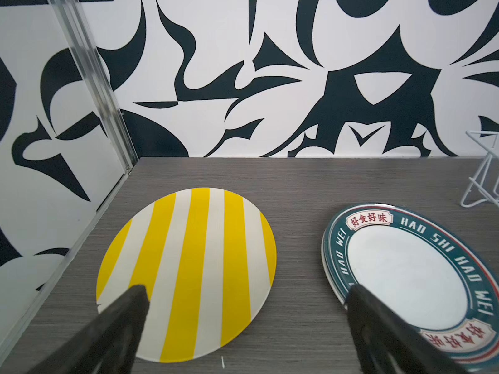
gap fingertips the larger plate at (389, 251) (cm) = 31.1
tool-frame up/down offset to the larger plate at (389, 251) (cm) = 14.1 down
